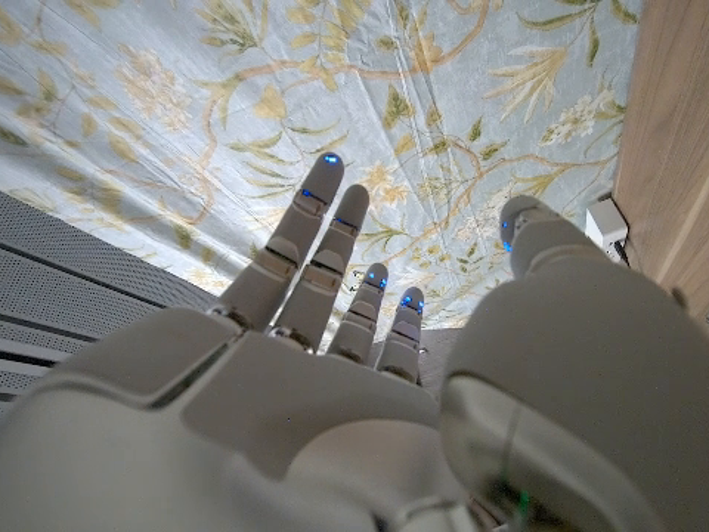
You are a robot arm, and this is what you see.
From the camera's viewpoint, the farther of the surface at (412, 259) and the surface at (700, 133) is the surface at (412, 259).
Of the surface at (152, 45) and the surface at (420, 241), the shallower in depth is the surface at (152, 45).
Looking through the camera, the surface at (127, 259) is about 138.3 centimetres away.
